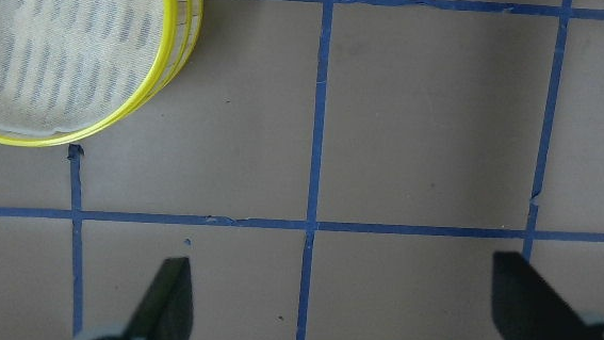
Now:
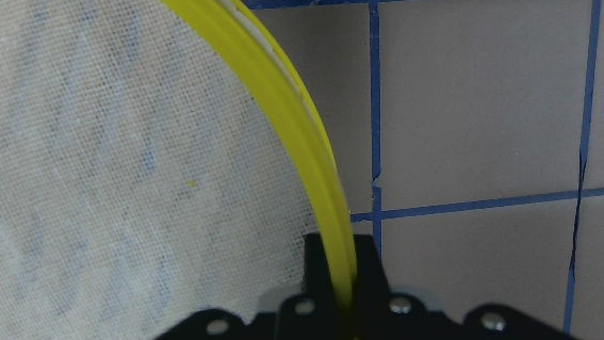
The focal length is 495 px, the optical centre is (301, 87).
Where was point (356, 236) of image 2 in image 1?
on the gripper
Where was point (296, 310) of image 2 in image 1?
on the gripper
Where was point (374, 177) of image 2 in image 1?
[534, 194]
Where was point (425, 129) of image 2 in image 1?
[593, 152]
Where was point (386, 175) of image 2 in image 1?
[546, 194]
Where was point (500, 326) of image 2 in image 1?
on the gripper
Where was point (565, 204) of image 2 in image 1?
out of view
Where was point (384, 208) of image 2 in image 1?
[538, 228]
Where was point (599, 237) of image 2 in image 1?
out of view
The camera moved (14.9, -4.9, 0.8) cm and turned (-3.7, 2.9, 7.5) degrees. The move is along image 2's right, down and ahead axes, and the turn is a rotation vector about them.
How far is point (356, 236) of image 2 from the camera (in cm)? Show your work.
Same point in image 1: it moves with the camera, so can't triangulate
Estimated depth: about 15.7 cm
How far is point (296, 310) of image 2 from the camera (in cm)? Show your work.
Same point in image 1: it moves with the camera, so can't triangulate
Estimated depth: about 11.2 cm
